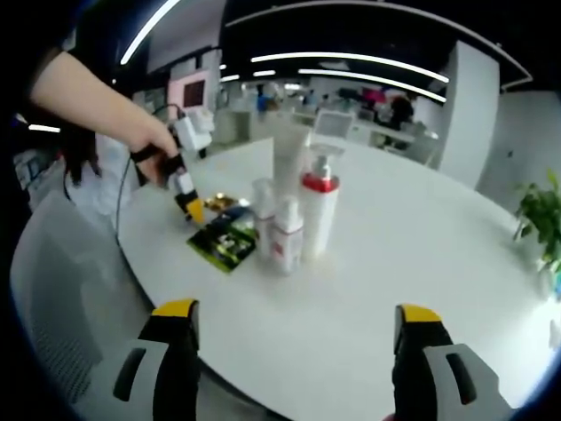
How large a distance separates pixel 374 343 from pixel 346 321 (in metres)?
0.05

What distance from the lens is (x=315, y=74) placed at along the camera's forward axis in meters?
3.60

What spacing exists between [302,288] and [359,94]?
15.446 feet

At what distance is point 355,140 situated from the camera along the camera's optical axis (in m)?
2.13

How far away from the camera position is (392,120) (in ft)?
10.16

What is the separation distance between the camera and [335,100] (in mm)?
3809

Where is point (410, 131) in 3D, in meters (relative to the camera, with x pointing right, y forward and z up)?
(2.390, 2.672, 1.525)

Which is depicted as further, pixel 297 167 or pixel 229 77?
pixel 229 77

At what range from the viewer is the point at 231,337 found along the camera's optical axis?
0.17 meters

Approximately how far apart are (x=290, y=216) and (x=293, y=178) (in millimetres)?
55

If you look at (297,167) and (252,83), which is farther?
(252,83)

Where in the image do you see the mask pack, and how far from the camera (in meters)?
(225,243), 0.297 meters

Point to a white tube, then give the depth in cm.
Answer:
(288, 161), 22.6 cm

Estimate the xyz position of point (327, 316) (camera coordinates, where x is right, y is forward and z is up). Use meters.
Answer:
(0.056, 0.197, -0.129)

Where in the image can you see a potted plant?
(539, 218)

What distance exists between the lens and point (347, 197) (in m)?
0.44

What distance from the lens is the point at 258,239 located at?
246 mm

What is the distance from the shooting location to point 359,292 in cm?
22.5

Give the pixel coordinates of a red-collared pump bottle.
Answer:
[317, 214]

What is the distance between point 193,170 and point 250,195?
295 mm

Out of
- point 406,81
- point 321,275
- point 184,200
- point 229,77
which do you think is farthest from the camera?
point 229,77
